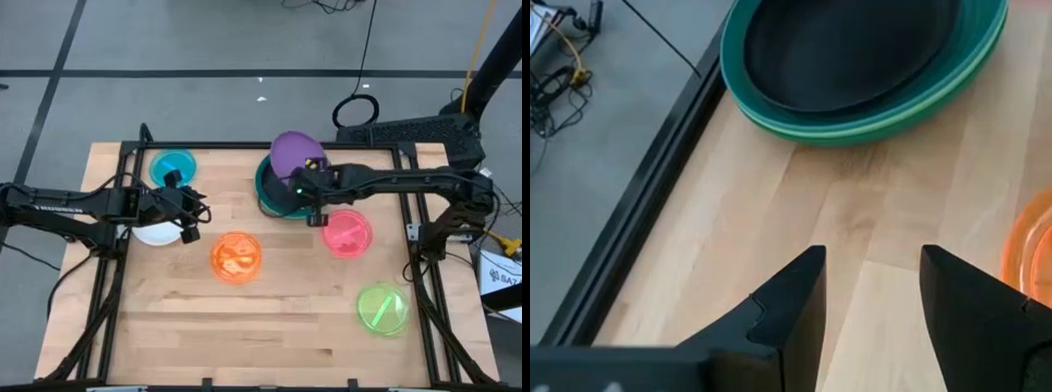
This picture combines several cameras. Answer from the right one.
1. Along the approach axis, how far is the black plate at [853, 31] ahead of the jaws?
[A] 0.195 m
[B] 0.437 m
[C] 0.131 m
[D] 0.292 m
D
